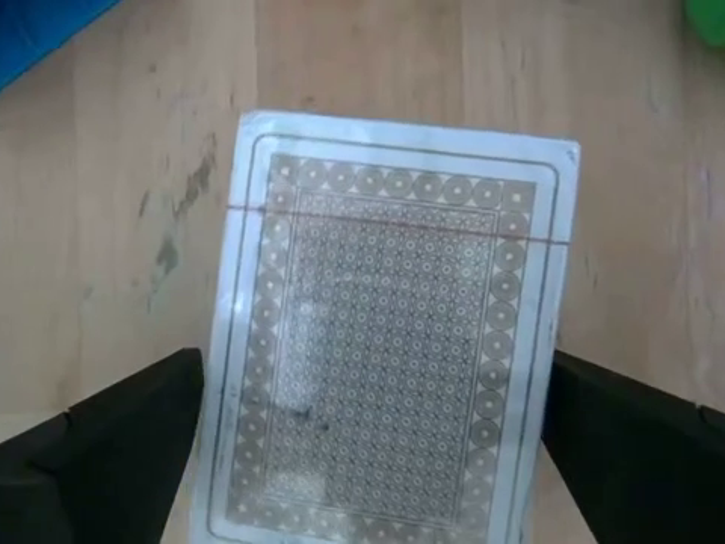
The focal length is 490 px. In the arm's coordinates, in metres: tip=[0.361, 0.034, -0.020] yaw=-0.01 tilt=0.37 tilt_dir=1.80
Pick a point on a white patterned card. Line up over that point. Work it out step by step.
White patterned card: pixel (391, 327)
Where the gripper would land: (361, 362)
Offset right in the image ≈ 0.005 m
Offset up in the image ≈ 0.010 m
Image right, in the arm's axes = (cos(yaw), sin(yaw)) = (cos(-0.01), sin(-0.01)) = (1.000, -0.010)
Image up, in the arm's axes = (-sin(yaw), cos(yaw)) = (0.010, 1.000)
Move = offset right * image right + offset up * image up = 0.005 * (1.000, -0.010) + 0.010 * (0.010, 1.000) = (0.005, 0.010) m
New position = tip + move = (0.361, 0.034) + (0.005, 0.010) = (0.366, 0.044) m
Length of the move = sqrt(0.005^2 + 0.010^2) = 0.011 m
Lined up to begin with (within 0.02 m)? 0.011 < 0.02, so yes
